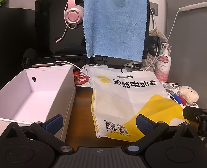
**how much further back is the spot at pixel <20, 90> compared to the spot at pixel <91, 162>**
About 30.3 cm

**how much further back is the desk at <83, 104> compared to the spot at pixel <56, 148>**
About 32.8 cm

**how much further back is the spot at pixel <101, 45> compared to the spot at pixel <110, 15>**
About 7.6 cm

